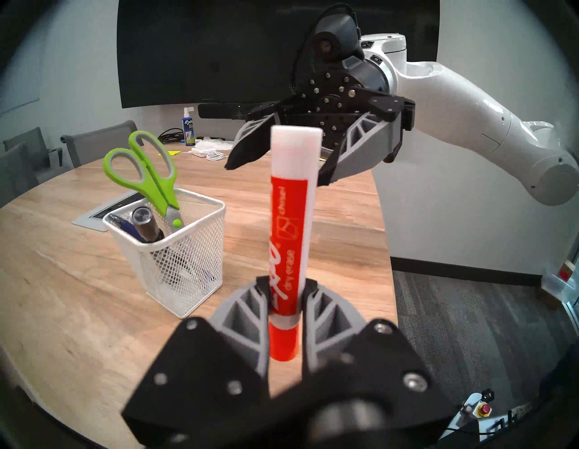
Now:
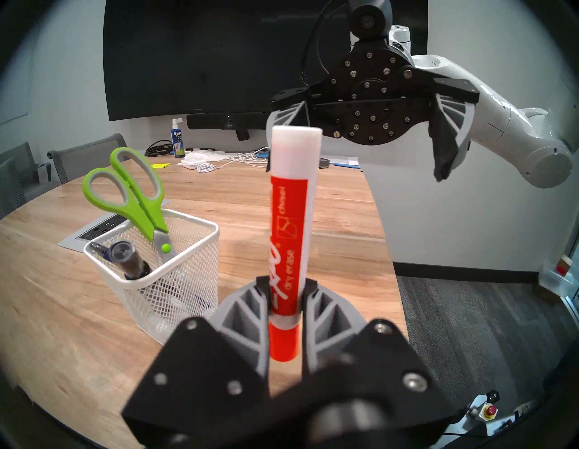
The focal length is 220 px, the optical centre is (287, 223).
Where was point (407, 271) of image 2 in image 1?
[408, 267]
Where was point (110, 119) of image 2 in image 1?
[123, 106]
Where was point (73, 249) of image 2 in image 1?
[86, 227]
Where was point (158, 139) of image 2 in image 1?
[169, 128]
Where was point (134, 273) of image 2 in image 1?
[150, 237]
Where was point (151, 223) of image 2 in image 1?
[165, 199]
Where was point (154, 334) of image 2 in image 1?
[163, 301]
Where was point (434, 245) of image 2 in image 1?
[438, 243]
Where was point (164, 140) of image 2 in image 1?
[175, 128]
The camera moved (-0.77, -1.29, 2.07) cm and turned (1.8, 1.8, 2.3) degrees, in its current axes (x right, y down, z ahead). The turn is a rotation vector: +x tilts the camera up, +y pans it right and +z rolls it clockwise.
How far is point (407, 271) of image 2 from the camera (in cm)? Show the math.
Match in image 1: (408, 267)
Lens distortion: small
Corrected for the turn = (408, 267) rotated by (-1.8, -1.8, -2.3) degrees = (402, 269)
Shift in x = 402 - 407 = -5 px, too small to triangulate
Estimated depth ≈ 140.4 cm
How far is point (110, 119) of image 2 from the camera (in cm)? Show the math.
Match in image 1: (123, 106)
Lens distortion: too large to triangulate
Estimated depth ≈ 110.5 cm
